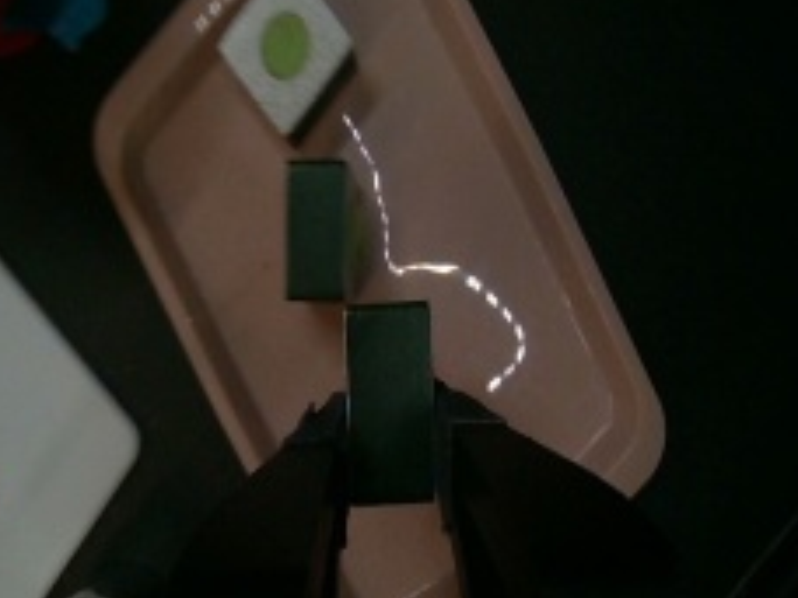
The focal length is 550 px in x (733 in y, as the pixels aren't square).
Could you check which is nearer to the camera, the pink tray at 505,222 or the dark block at 313,222?
The dark block.
Find the true width of the dark block at 313,222.
20 millimetres.
